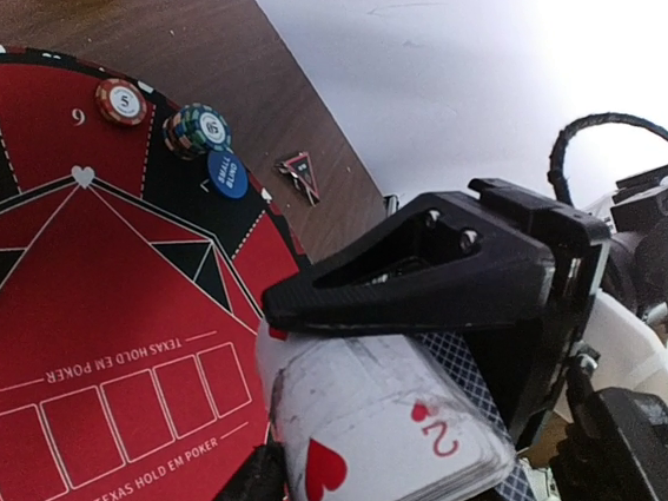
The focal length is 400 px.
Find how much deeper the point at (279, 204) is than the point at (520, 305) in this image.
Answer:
29.7 cm
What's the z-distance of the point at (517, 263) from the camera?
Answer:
9.6 cm
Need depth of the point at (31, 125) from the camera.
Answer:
18.1 cm
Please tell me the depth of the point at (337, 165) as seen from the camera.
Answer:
56.0 cm
